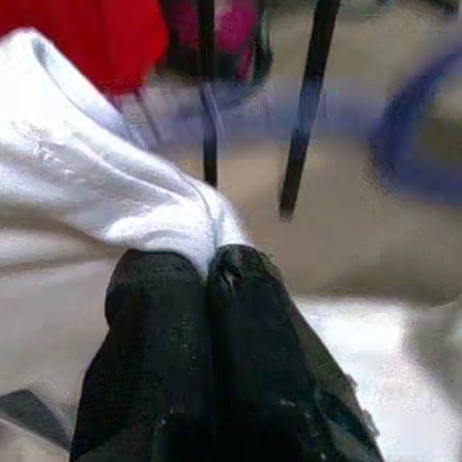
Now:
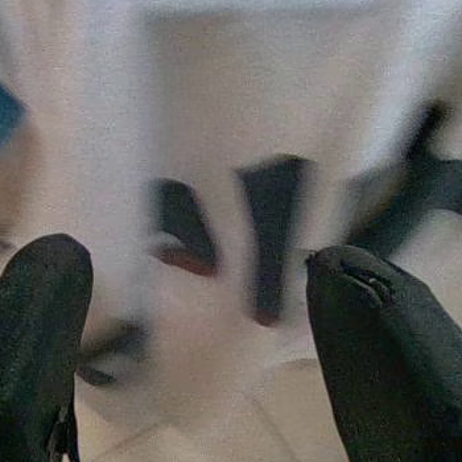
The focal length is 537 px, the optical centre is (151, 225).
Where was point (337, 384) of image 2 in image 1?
on the gripper
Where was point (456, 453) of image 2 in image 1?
on the gripper
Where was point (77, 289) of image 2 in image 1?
on the gripper
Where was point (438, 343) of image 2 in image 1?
on the gripper
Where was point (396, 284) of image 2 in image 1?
on the gripper
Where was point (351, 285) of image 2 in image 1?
on the gripper
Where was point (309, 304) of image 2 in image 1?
on the gripper
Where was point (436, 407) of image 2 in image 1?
on the gripper
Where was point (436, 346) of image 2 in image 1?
on the gripper
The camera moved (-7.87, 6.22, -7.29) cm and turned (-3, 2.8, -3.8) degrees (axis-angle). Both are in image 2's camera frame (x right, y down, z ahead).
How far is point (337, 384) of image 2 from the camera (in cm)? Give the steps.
Match in image 1: it moves with the camera, so can't triangulate
Depth ≈ 8.7 cm
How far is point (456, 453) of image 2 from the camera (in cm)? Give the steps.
Match in image 1: it moves with the camera, so can't triangulate
Depth ≈ 5.9 cm
